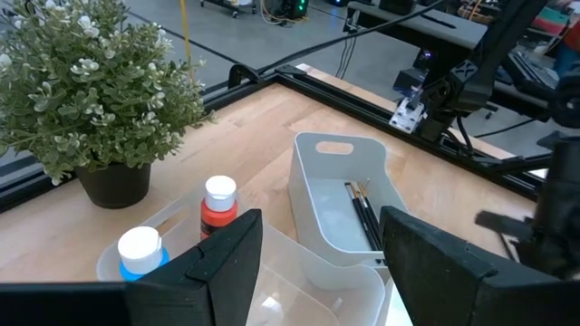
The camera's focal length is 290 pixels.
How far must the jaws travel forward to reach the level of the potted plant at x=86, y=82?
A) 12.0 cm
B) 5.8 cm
A
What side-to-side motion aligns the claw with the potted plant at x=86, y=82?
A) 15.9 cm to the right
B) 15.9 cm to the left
B
